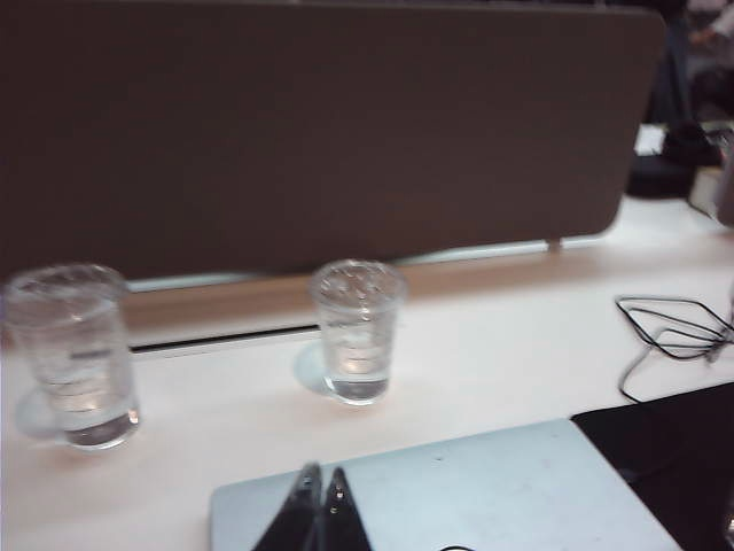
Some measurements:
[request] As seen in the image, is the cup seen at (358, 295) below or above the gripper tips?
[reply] Above.
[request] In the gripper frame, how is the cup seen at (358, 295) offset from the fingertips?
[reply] Left: 1.1 cm; down: 16.8 cm; forward: 34.6 cm.
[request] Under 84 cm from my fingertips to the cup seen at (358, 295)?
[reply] Yep.
